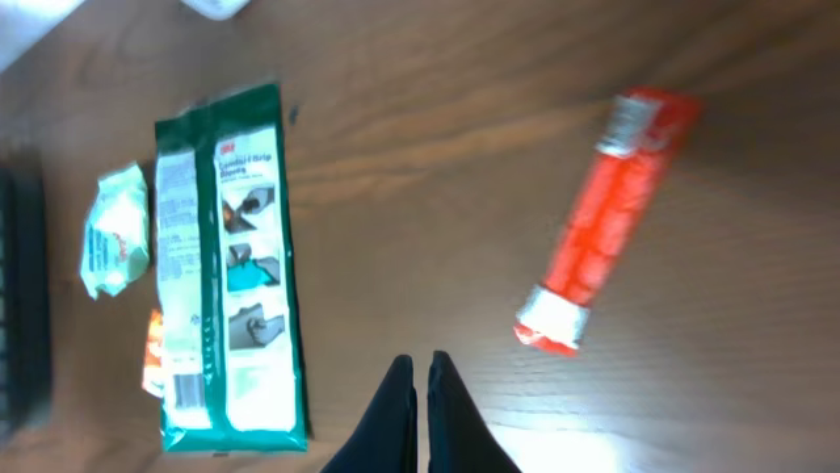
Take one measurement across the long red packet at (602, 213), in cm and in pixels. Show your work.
True span ≈ 15.8 cm
Endpoints: (534, 346), (665, 92)
Apparent span = sqrt((665 - 534)^2 + (346 - 92)^2) = 286 px
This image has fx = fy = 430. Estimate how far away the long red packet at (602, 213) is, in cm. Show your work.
Depth = focal length * true span / apparent span = 430 * 15.8 / 286 = 23.8 cm
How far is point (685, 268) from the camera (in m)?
0.219
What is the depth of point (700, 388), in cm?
21.3
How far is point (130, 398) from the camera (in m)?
0.442
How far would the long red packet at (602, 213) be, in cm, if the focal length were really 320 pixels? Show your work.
Depth = focal length * true span / apparent span = 320 * 15.8 / 286 = 17.7 cm
